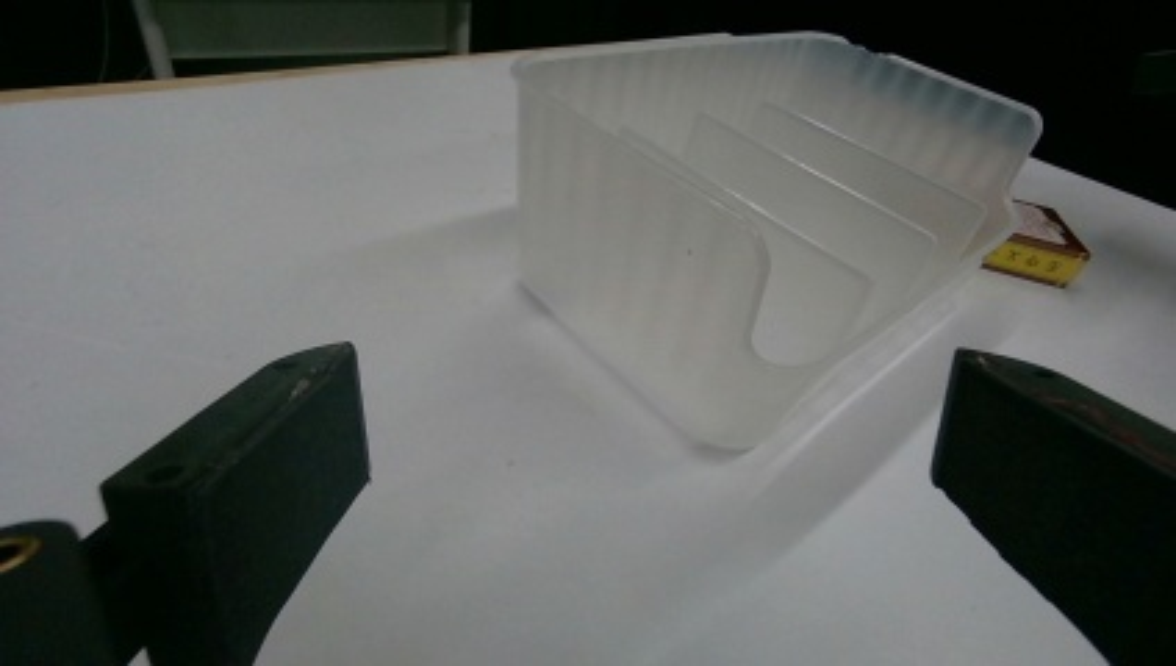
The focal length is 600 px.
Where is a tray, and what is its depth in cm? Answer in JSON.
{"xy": [653, 265], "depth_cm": 19.4}
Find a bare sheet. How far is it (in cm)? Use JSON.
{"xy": [278, 206], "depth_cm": 29.6}
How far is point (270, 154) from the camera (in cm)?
33.2
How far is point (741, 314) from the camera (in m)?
0.17
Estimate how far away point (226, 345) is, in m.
0.22
